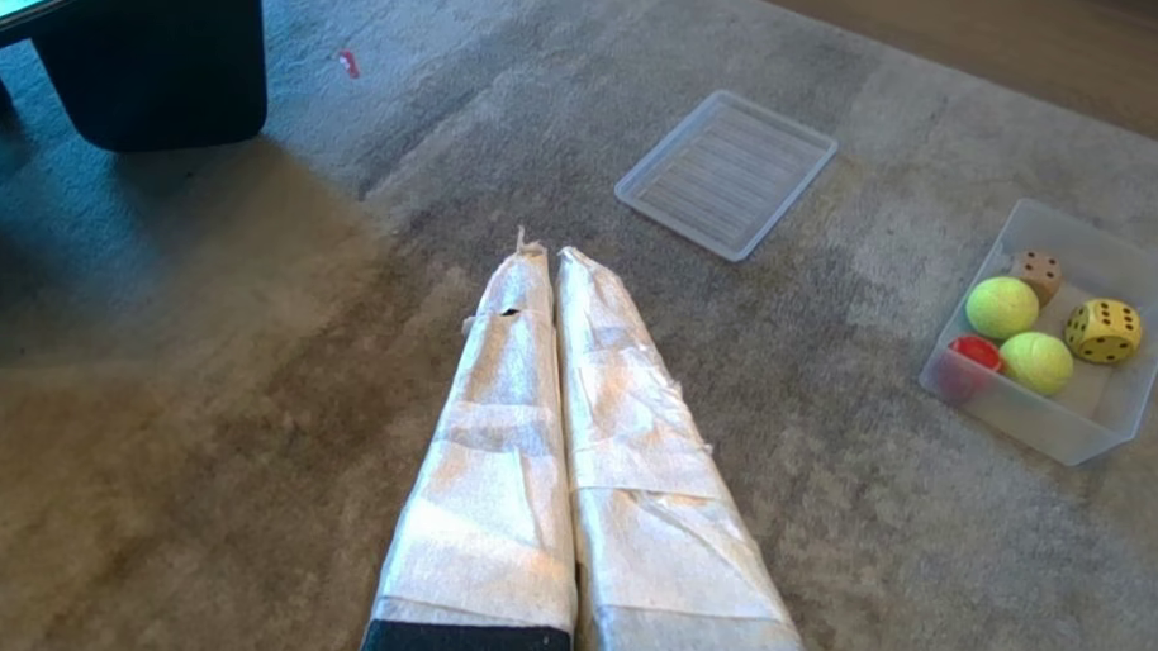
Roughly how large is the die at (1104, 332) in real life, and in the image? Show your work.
Physical size: about 6.8 cm
Edges: (1104, 299), (1104, 364)
Size in pixels = 364 - 299 = 65 px
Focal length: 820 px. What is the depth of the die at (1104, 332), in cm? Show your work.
Distance from the camera = focal length * physical size / size in pixels = 820 * 6.8 / 65 = 85.8 cm
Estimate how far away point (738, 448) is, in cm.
81.5
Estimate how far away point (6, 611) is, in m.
0.73
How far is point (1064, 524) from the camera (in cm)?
76.4
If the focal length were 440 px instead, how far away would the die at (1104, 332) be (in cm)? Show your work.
Distance from the camera = focal length * physical size / size in pixels = 440 * 6.8 / 65 = 46.0 cm
